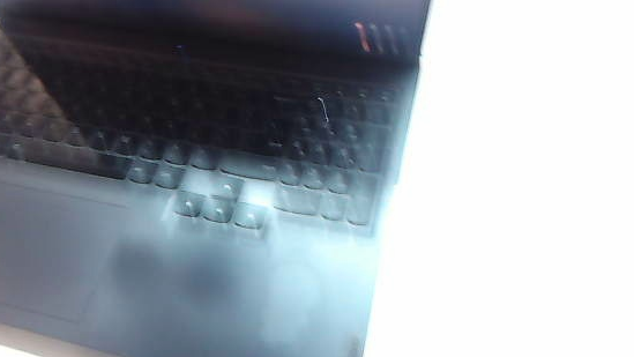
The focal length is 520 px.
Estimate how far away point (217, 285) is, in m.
0.30
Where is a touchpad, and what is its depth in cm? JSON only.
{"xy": [24, 247], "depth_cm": 33.4}
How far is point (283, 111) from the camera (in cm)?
36.6
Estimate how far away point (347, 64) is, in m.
0.38
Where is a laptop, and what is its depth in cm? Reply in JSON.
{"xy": [153, 178], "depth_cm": 34.8}
